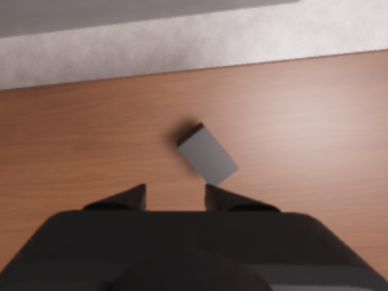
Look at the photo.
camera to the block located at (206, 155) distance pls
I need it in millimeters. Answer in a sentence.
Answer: The block located at (206, 155) appears at a camera distance of 295 millimeters.
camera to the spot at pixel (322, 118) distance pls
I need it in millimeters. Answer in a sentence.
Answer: The spot at pixel (322, 118) appears at a camera distance of 331 millimeters.
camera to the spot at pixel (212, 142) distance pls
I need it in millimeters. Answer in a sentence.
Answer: The spot at pixel (212, 142) appears at a camera distance of 293 millimeters.
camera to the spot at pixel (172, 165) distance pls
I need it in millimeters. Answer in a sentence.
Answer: The spot at pixel (172, 165) appears at a camera distance of 328 millimeters.
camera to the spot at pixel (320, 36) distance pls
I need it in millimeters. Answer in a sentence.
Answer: The spot at pixel (320, 36) appears at a camera distance of 1164 millimeters.
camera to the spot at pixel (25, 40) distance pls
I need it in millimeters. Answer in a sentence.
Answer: The spot at pixel (25, 40) appears at a camera distance of 1048 millimeters.
